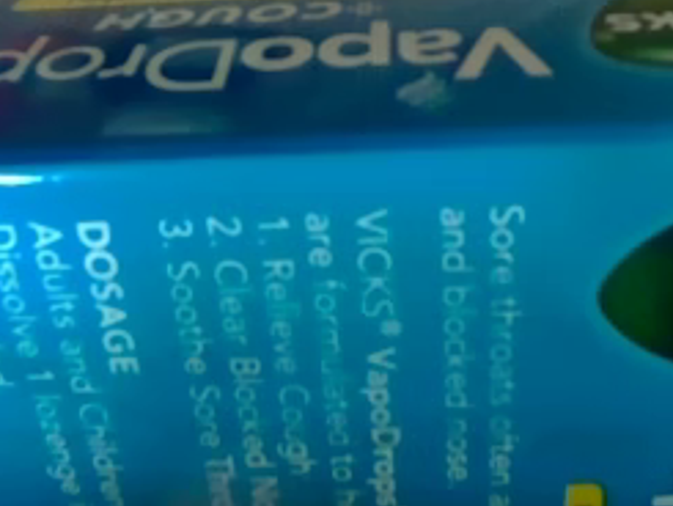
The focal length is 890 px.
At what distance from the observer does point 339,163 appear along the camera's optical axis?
0.046 meters

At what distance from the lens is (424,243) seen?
4.8 cm

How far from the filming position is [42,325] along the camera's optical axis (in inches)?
2.09

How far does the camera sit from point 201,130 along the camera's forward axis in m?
0.048

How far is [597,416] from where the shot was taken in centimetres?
5.5

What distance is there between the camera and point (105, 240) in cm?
4.9

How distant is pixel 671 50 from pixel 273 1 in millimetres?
28

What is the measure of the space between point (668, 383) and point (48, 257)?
37 mm

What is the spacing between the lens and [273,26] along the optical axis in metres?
0.059

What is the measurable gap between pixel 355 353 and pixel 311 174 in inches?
0.48

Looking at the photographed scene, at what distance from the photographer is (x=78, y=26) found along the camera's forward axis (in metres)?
0.062

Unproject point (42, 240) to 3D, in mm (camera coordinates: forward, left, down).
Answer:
(50, 16, -1)

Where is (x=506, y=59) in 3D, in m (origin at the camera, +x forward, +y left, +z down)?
(0.052, -0.010, -0.012)

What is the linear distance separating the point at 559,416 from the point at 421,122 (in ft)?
0.069

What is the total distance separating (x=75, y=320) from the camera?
0.173 ft

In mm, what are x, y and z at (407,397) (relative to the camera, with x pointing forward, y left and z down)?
(55, -4, 9)
